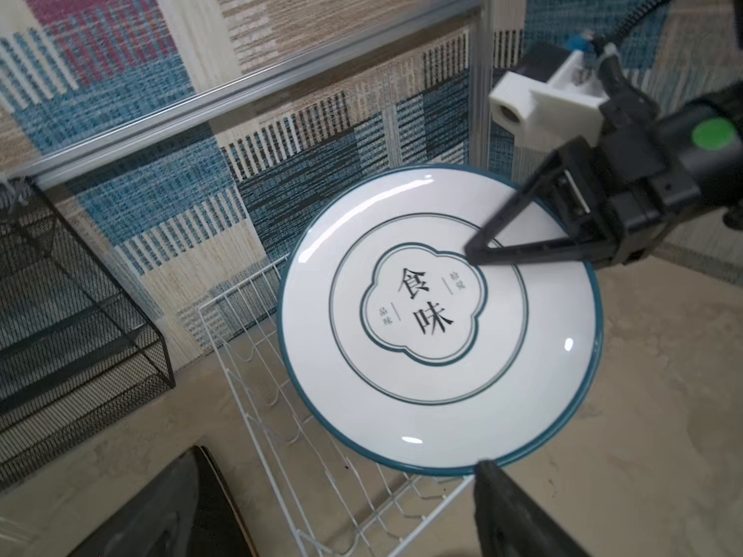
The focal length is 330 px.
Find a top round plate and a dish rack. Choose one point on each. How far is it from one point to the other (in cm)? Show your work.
Top round plate: pixel (442, 357), depth ≈ 21.4 cm
Dish rack: pixel (356, 521), depth ≈ 39.5 cm
Gap in the image plane ≈ 22.0 cm
Depth gap = 39.5 - 21.4 = 18.1 cm
Straight-line distance = sqrt(gap in the image plane^2 + depth gap^2) = sqrt(22.0^2 + 18.1^2) = 28.5 cm
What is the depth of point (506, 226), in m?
0.227
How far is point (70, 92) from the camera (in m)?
0.421
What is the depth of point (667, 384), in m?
0.418
